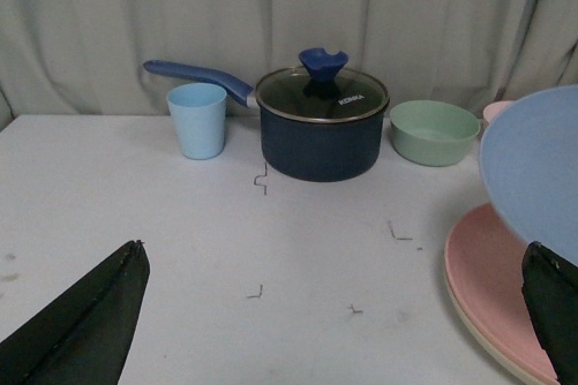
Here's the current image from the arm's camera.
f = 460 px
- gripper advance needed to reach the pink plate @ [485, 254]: 25.1 centimeters
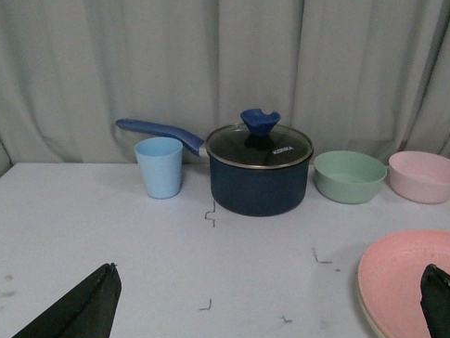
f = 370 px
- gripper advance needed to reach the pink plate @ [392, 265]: 26.7 centimeters
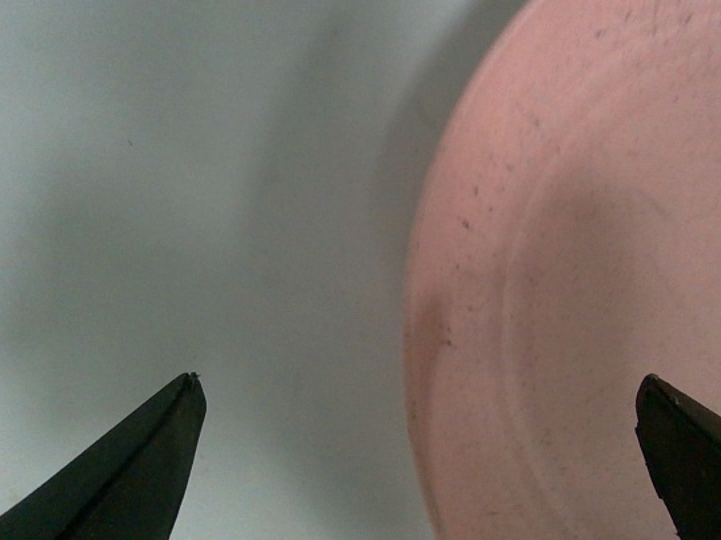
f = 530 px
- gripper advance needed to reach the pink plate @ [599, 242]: 5.0 centimeters
